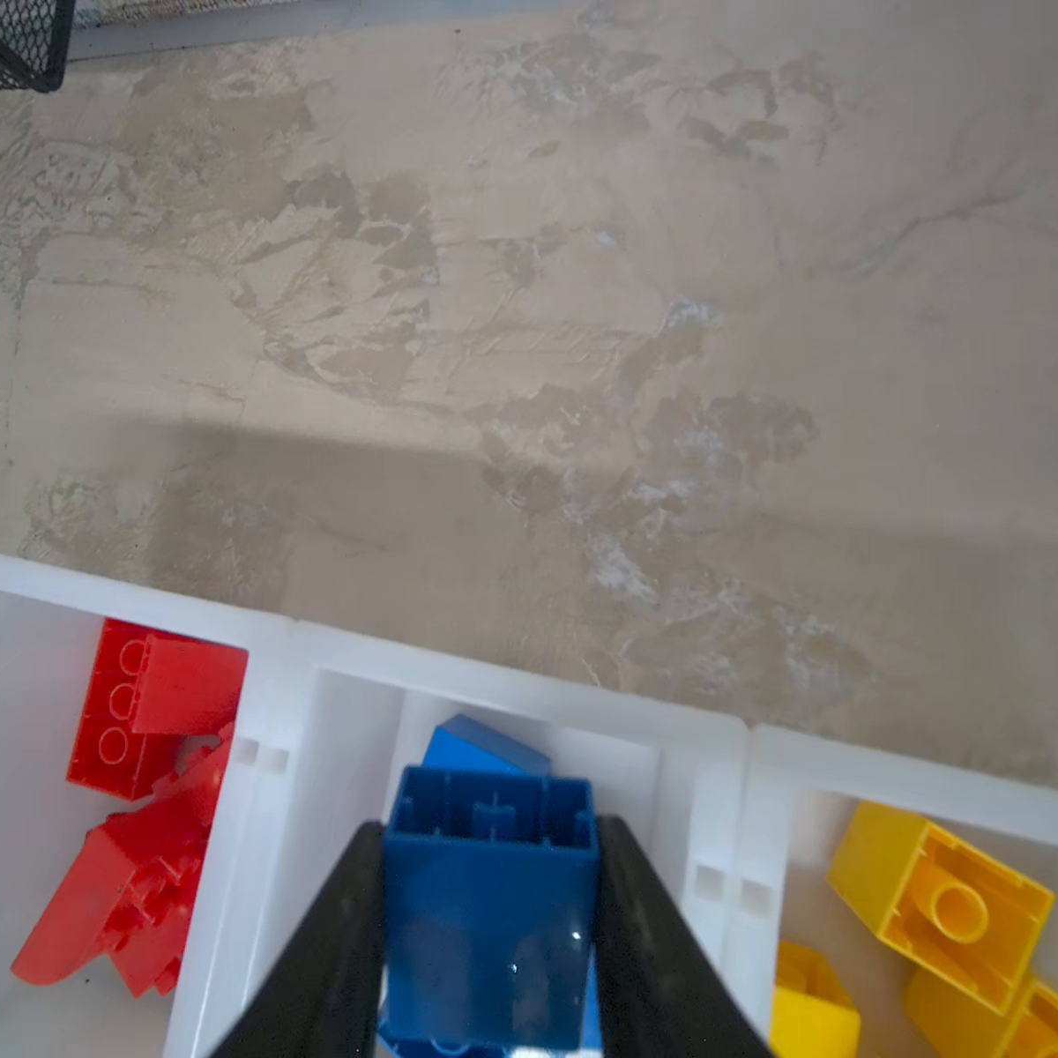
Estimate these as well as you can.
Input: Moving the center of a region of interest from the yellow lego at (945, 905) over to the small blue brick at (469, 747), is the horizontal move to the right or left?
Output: left
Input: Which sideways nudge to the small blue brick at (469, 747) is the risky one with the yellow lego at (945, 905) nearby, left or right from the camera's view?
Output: right
